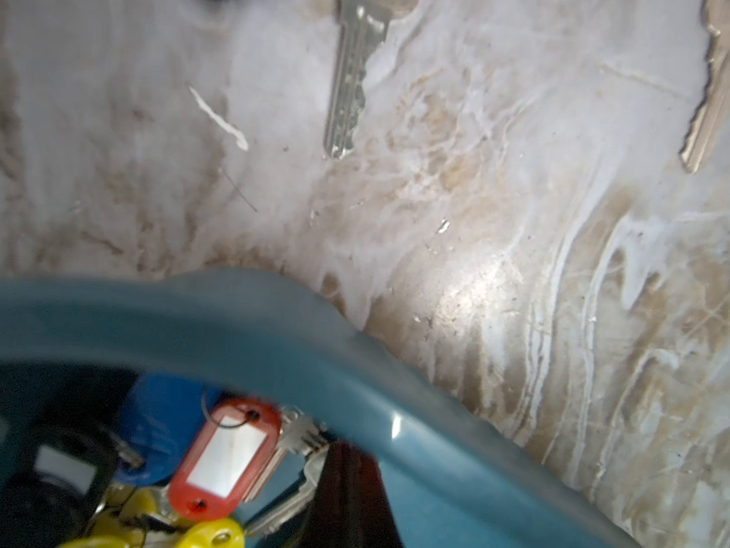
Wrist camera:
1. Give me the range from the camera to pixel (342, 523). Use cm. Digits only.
6.2
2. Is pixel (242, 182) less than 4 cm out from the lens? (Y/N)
N
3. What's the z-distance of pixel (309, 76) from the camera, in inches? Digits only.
3.1
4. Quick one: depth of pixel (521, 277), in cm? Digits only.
10.1
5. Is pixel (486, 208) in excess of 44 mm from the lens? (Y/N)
Y
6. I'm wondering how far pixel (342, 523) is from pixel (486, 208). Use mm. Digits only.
84
